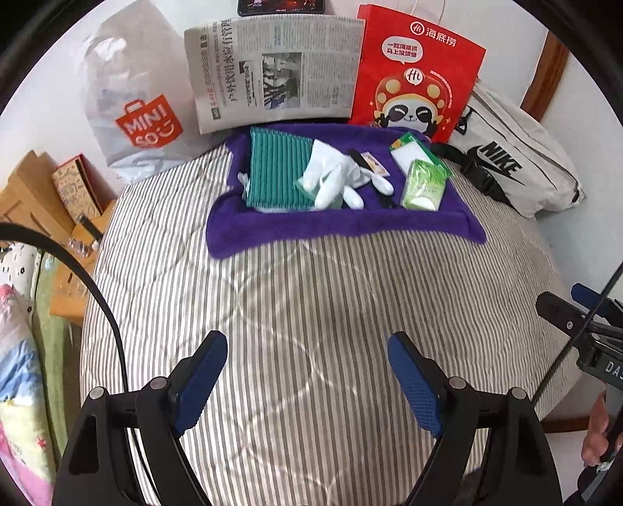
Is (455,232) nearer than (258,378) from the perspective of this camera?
No

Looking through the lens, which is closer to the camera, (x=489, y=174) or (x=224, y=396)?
(x=224, y=396)

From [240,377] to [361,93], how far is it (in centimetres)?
45.7

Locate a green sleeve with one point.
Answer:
(409,154)

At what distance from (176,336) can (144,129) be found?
29.3 centimetres

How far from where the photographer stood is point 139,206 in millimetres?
314

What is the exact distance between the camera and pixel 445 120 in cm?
35.1

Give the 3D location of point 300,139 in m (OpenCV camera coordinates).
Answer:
(-0.010, -0.187, 0.306)

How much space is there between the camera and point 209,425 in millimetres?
193

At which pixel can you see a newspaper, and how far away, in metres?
(273, 66), 0.268 metres

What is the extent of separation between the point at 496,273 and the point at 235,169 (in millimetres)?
422

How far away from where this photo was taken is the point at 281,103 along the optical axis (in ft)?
1.07

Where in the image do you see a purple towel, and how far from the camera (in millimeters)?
(343,226), 286 millimeters

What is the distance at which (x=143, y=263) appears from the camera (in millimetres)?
271

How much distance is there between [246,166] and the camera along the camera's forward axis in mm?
312

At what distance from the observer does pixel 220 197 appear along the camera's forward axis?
0.27 m

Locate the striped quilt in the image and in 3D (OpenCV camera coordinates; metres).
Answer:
(312,296), at (0.005, 0.029, 0.264)

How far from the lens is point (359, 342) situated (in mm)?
242

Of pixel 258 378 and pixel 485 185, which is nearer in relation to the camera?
pixel 258 378

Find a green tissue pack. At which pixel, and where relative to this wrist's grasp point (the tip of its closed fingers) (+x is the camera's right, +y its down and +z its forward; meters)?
(423,187), offset (0.159, -0.149, 0.157)

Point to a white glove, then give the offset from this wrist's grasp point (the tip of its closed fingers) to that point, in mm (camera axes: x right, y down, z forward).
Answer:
(331,179), offset (28, -142, 138)

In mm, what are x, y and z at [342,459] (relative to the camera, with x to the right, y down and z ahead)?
(35, 191, 184)

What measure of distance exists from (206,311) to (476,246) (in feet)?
1.29
